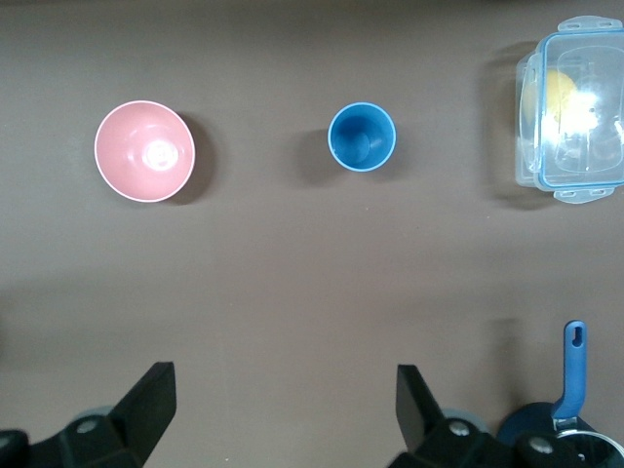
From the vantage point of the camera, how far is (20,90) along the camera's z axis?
0.55 m

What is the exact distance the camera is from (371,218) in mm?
582

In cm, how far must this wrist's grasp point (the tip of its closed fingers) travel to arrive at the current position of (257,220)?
43.0

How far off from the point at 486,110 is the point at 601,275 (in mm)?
325

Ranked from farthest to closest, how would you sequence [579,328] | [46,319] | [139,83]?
[46,319]
[139,83]
[579,328]

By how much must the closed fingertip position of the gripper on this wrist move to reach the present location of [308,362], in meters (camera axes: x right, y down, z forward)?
(0.001, 0.145, 0.446)

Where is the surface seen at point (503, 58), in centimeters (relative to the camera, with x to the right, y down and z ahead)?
(28.1, -26.4, 55.6)

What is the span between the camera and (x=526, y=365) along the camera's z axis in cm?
61.8

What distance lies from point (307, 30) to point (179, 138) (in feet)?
0.80

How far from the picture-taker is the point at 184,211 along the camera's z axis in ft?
1.89

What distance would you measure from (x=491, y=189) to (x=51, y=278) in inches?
27.53

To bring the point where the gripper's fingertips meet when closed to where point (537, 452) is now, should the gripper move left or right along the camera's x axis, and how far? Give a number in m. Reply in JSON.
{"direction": "right", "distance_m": 0.066}

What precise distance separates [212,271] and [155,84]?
290 millimetres

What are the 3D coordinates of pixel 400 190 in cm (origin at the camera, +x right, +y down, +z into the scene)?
(13.1, -6.9, 57.8)

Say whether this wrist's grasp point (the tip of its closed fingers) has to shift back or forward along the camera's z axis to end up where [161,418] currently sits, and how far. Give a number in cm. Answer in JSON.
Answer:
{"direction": "back", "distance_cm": 2.8}

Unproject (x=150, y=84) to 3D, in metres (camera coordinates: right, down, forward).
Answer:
(-0.241, -0.222, 0.550)

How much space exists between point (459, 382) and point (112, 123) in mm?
660

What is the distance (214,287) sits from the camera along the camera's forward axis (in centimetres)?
59.0

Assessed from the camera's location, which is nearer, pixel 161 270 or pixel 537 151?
pixel 537 151

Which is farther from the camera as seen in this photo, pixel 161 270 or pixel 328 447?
pixel 328 447

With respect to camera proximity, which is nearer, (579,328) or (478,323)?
(579,328)

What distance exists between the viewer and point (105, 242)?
1.898ft

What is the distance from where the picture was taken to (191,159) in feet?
1.74

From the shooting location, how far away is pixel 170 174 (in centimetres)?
55.4

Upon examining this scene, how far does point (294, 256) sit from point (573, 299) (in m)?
0.46

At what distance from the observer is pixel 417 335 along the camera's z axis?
608 mm

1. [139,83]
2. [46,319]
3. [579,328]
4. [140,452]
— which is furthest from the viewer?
[46,319]
